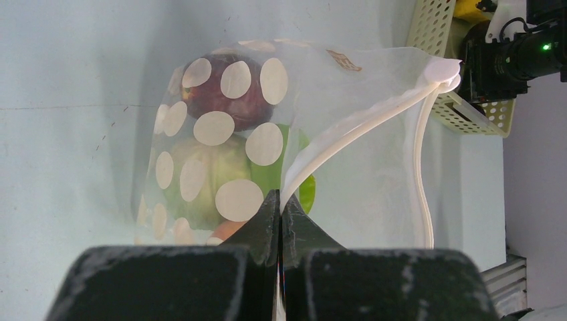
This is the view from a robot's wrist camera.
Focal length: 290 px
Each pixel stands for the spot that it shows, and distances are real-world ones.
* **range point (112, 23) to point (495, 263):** 79.9 centimetres
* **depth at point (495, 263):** 62.0 centimetres
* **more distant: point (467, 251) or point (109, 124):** point (467, 251)
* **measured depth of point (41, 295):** 25.5 centimetres
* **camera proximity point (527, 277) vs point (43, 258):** point (43, 258)
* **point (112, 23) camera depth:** 28.1 centimetres
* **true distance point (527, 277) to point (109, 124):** 90.3 centimetres
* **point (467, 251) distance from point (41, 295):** 66.3 centimetres
